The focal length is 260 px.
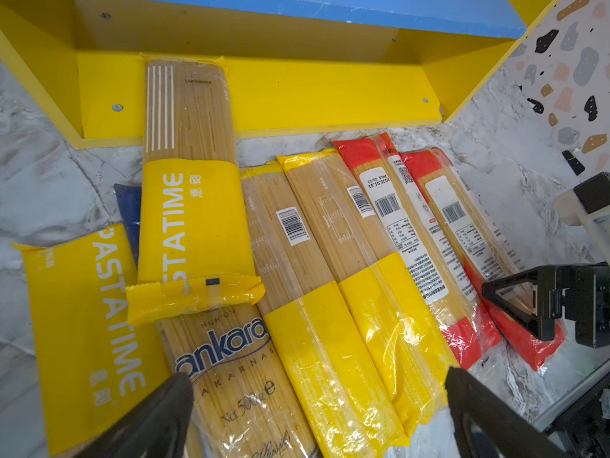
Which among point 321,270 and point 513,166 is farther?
point 513,166

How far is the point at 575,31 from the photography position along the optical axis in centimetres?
50.0

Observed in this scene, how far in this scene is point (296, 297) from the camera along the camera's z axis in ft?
0.781

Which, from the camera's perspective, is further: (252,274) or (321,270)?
(321,270)

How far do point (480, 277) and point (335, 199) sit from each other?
198 millimetres

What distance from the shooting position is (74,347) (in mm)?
192

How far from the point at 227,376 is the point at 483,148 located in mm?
498

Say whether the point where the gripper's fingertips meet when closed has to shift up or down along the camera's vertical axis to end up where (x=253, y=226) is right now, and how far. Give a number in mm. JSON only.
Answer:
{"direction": "up", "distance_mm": 56}

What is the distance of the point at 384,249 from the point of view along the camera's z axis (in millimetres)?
275

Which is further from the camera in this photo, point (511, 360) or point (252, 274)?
point (511, 360)

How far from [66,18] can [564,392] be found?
0.698 meters

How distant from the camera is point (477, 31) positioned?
284mm

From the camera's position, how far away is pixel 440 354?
238 mm

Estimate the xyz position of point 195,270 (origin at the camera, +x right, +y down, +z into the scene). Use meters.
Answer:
(-0.083, 0.030, 0.199)

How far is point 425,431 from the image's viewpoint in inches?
9.58

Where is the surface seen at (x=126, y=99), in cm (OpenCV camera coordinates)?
(-18.9, -12.8, 29.3)

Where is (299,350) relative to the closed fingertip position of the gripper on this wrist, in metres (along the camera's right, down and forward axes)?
(-0.009, 0.044, 0.129)

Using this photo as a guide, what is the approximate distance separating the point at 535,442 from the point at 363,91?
0.415m

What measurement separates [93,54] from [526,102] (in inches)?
28.93

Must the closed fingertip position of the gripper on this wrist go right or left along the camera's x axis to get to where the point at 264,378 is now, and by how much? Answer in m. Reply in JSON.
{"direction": "left", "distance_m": 0.038}

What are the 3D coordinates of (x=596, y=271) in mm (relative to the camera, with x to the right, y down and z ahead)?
(250, 34, 204)

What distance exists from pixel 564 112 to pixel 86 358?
85.2 cm

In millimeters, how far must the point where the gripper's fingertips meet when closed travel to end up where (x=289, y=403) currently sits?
143

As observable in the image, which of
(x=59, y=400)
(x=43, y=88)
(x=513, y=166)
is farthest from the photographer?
(x=513, y=166)

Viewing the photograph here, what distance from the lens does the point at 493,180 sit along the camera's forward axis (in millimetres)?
408

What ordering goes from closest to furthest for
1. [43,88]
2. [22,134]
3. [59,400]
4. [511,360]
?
[59,400]
[43,88]
[22,134]
[511,360]

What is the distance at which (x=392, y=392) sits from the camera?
0.757 feet
